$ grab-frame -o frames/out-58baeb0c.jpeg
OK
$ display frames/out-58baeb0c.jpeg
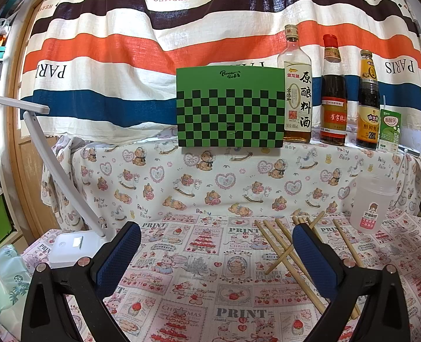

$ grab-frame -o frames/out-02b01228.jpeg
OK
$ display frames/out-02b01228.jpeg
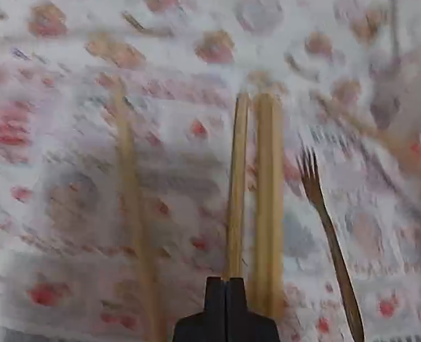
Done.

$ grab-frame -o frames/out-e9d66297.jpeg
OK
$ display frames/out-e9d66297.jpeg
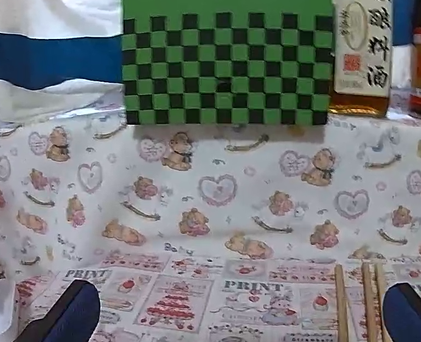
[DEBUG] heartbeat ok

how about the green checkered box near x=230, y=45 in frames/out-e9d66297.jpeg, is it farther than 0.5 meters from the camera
Nope.
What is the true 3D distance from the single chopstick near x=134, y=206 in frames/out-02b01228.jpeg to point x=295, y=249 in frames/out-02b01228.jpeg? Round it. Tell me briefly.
About 0.09 meters, straight-line.
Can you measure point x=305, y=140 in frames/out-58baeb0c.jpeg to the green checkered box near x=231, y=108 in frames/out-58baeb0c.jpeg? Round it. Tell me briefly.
Best guess: 0.17 meters.
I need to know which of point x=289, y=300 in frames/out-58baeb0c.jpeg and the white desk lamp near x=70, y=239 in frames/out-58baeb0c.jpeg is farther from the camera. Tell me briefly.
Probably the white desk lamp near x=70, y=239 in frames/out-58baeb0c.jpeg.
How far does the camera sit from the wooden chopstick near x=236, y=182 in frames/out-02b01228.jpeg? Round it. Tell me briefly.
The camera is 0.20 meters from the wooden chopstick near x=236, y=182 in frames/out-02b01228.jpeg.
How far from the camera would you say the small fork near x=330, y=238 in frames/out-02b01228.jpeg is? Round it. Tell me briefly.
0.19 meters from the camera.
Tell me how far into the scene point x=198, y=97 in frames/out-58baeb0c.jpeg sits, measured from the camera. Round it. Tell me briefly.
Close to 0.26 meters.
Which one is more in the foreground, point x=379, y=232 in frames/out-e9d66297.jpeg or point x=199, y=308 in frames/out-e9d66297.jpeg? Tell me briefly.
It looks like point x=199, y=308 in frames/out-e9d66297.jpeg is nearer.
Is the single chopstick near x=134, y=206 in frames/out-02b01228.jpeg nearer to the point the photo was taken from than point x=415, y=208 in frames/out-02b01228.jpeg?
Yep.
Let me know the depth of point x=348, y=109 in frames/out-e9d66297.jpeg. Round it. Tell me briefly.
0.31 meters.
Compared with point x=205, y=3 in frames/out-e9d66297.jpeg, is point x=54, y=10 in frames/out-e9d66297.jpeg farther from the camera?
Yep.
